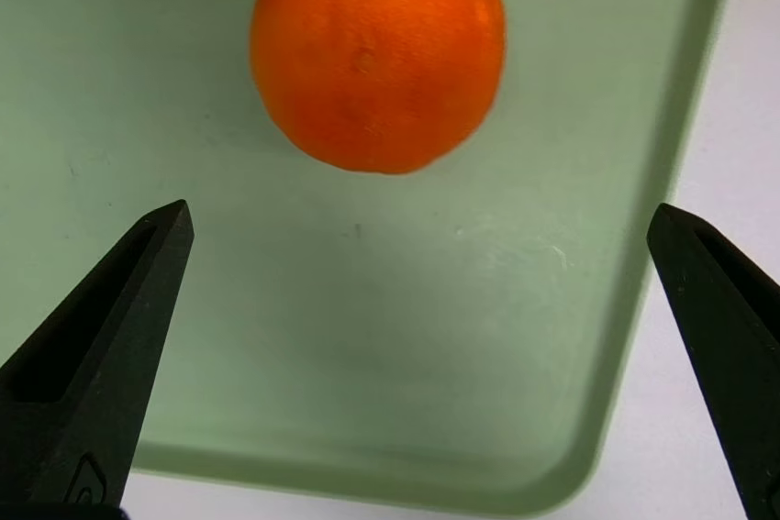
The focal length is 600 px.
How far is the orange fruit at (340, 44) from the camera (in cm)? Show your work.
Physical span ≈ 6.4 cm
Edges: (250, 44), (504, 44)
Apparent span = 504 − 250 = 254 px
Depth = focal length × physical span / apparent span = 600 × 6.4 / 254 = 15.1 cm
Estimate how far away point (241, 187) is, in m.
0.23
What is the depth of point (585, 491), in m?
0.26
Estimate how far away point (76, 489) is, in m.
0.07
